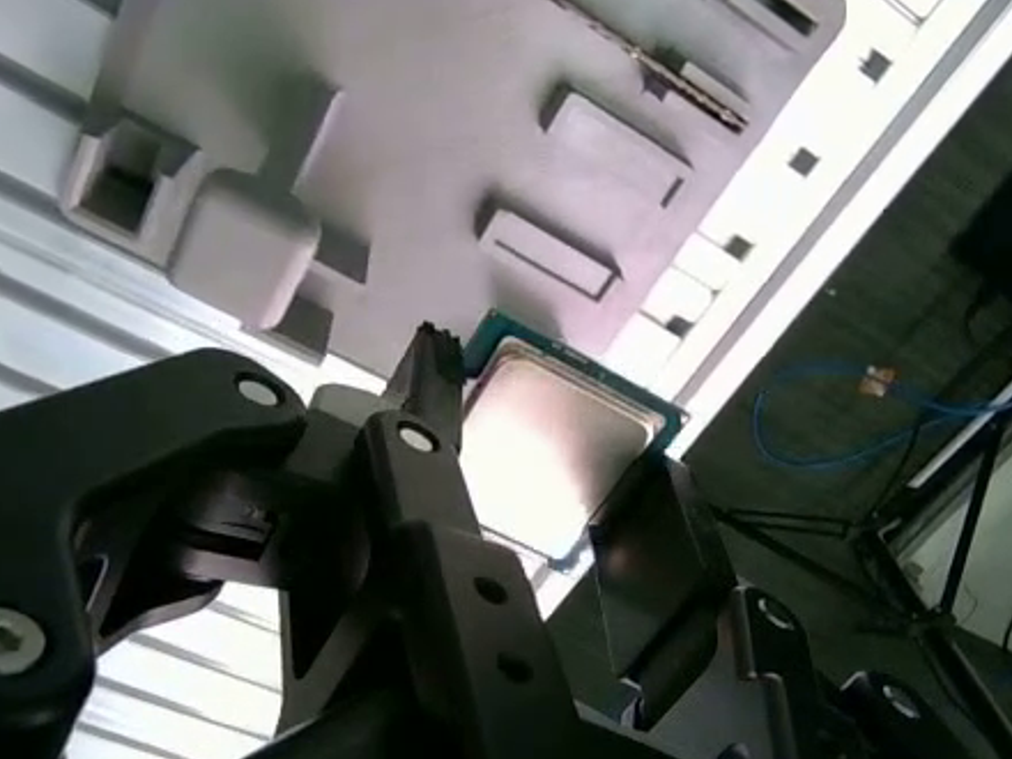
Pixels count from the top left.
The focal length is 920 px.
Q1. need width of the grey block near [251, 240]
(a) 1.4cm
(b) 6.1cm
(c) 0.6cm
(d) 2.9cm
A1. d

